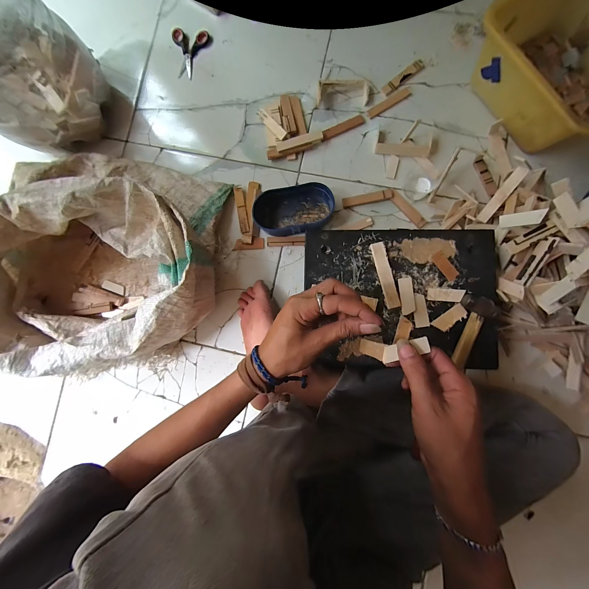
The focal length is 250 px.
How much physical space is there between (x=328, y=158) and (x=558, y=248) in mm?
413

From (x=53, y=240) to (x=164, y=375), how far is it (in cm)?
37.9

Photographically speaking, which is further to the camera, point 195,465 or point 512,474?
point 512,474

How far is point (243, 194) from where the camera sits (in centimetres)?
53.2

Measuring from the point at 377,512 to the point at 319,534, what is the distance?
0.125 m

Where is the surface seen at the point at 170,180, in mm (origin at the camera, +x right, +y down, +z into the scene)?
(-258, -237, 525)

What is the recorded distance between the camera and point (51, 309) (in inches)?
21.75

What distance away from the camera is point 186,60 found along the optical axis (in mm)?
560

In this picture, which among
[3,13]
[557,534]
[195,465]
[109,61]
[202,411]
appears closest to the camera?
[195,465]

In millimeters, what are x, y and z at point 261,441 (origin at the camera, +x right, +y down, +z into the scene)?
(-31, 140, 241)

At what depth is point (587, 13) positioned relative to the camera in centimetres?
44.9

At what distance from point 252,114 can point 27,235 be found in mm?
488

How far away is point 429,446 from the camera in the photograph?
235 millimetres

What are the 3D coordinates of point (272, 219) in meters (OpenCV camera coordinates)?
(-0.047, -0.157, 0.528)

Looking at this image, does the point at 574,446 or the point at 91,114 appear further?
the point at 91,114

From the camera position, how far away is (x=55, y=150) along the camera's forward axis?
20.68 inches

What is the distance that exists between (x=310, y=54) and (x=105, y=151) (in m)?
0.494

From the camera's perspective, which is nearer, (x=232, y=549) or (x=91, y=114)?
(x=232, y=549)

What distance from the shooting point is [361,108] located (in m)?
0.528

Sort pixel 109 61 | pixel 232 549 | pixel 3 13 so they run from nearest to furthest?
1. pixel 232 549
2. pixel 3 13
3. pixel 109 61

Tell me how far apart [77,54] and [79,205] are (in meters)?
0.335

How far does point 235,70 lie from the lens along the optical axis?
1.820 feet

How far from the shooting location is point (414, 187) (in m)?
0.506
